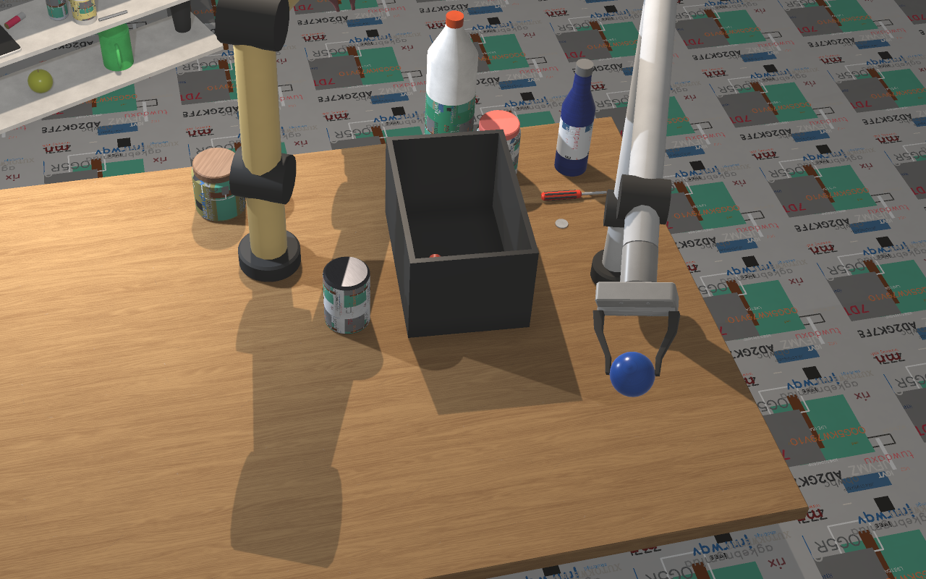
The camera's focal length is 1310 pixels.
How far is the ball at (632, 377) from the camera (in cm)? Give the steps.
Physical size: about 5.5 cm
Endpoints: (632, 352), (632, 396)
Apparent size = 396 - 352 = 44 px
Depth = focal length * physical size / apparent size = 1310 * 5.5 / 44 = 163.8 cm
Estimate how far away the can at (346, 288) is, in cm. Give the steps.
Physical size: about 12.5 cm
Endpoints: (346, 257), (346, 334)
Apparent size = 334 - 257 = 77 px
Depth = focal length * physical size / apparent size = 1310 * 12.5 / 77 = 212.7 cm
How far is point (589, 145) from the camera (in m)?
2.387
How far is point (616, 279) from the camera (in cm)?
218.6
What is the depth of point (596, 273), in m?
2.199
